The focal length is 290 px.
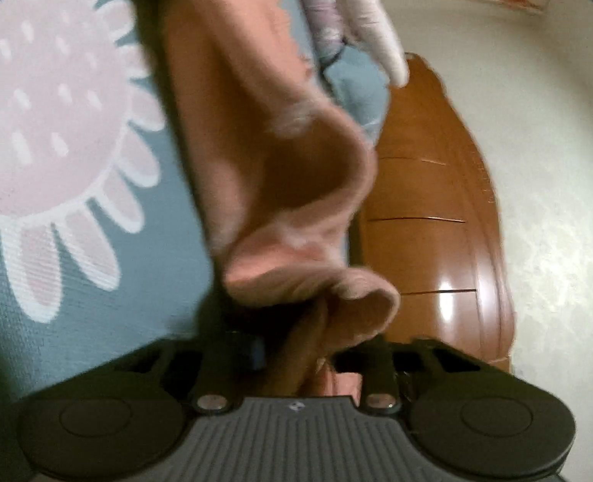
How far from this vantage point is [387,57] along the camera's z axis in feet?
2.432

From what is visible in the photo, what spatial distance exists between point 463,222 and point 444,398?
1.040 metres

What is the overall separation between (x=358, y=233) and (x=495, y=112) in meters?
1.097

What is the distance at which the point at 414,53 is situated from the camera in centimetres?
135.7

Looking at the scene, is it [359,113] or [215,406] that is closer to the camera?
[215,406]

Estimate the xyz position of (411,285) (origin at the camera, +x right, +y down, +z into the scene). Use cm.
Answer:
(35.9, 13.7, 83.3)

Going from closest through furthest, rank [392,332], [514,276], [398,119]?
1. [392,332]
2. [514,276]
3. [398,119]

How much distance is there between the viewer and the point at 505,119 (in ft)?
3.601

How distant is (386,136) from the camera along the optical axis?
1053mm

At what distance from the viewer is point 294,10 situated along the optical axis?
460 millimetres

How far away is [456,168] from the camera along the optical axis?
3.311 ft

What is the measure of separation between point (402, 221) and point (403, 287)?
22.4 centimetres

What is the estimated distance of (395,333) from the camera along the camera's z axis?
2.580ft

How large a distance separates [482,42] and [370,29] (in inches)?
58.37

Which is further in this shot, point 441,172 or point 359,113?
point 441,172

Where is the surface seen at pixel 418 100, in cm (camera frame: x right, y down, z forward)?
(57.5, -67.4, 115.3)

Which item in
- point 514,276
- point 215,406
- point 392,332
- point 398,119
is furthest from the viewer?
point 398,119

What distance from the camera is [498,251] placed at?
0.908 m

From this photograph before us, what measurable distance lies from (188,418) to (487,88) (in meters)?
1.826

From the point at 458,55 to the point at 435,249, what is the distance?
55.73 inches

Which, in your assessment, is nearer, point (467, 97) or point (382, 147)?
point (382, 147)

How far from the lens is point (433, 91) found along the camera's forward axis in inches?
47.28

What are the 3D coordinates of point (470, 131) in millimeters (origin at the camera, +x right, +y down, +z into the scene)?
(839, -535, 1123)
